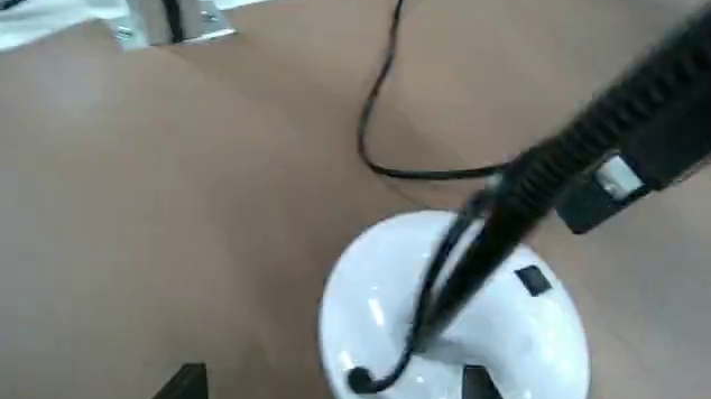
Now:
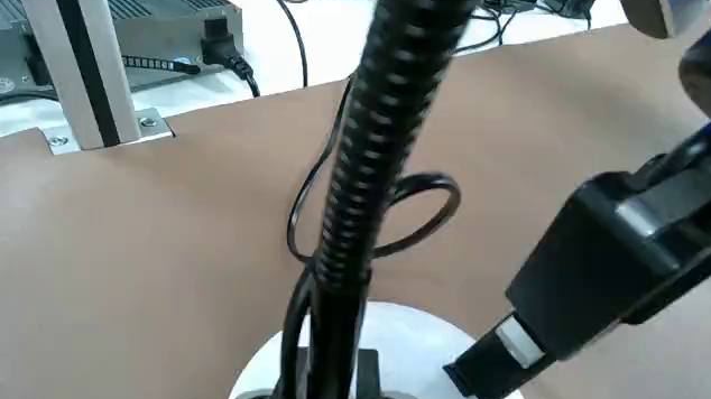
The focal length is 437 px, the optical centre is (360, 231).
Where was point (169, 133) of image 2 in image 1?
[232, 30]
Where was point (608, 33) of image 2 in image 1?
out of view
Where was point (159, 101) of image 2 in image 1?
out of view
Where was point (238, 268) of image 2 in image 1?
[316, 175]
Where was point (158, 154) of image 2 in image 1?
[224, 53]
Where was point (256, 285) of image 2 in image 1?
[334, 192]
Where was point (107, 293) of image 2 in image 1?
[200, 193]
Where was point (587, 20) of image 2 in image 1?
out of view
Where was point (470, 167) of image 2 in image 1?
[529, 81]
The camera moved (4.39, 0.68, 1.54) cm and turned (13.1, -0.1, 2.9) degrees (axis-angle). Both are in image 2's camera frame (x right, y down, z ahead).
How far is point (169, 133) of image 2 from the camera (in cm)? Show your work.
Match in image 1: (232, 30)
Lens distortion: small
With the camera's turn undone = (232, 30) rotated by (-13.1, 0.1, -2.9) degrees = (235, 147)
Disparity in x = 235 - 169 = 66 px
Pixels from centre = 235 - 360 = -125 px
Depth = (focal length * move right - pixels from centre * move ahead) / disparity = (437 * 4.39 - (-125) * 1.54) / 66 = (1918.43 - (-192.5)) / 66 = 2110.93 / 66 = 32.0 cm
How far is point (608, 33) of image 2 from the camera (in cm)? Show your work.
Match in image 1: out of view, so can't triangulate
Estimated depth ≈ 67.5 cm
